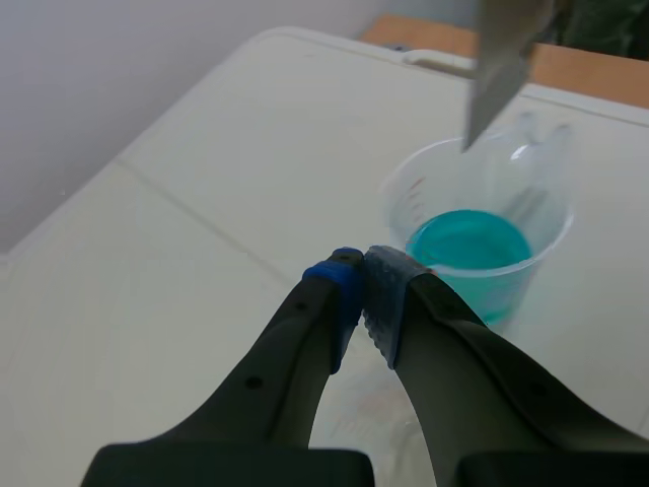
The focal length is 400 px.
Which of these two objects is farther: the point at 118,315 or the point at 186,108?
the point at 186,108

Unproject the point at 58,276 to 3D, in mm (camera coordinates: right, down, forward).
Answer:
(-260, 24, 381)

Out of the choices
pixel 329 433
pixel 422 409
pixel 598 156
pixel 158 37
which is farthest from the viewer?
pixel 158 37

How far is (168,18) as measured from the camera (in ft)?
1.796

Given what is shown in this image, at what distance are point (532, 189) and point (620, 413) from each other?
0.437 ft

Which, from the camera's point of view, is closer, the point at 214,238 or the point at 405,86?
the point at 214,238

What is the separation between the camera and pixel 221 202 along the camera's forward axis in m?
0.373

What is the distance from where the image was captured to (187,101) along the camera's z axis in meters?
0.479

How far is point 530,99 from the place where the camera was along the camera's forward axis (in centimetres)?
33.9

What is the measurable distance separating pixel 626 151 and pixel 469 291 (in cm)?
19.4

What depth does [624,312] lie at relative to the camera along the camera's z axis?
235 mm

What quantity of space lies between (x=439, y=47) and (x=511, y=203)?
1.976ft

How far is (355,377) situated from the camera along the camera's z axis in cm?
25.7

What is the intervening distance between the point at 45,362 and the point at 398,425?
29.4cm

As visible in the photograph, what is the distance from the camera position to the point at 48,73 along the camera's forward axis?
47.5 centimetres

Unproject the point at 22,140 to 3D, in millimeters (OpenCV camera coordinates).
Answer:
(-375, -136, 484)

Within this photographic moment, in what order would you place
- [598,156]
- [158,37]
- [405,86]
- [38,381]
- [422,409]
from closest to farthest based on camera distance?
[422,409]
[598,156]
[38,381]
[405,86]
[158,37]

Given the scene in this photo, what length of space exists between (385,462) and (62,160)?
1.791 feet

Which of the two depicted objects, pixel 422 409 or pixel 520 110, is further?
pixel 520 110

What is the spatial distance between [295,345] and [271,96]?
16.39 inches

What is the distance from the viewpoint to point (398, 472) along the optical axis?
0.734 ft

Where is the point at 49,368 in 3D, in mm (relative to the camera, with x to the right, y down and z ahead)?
(-231, 97, 326)

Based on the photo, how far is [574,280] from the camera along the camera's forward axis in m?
0.253
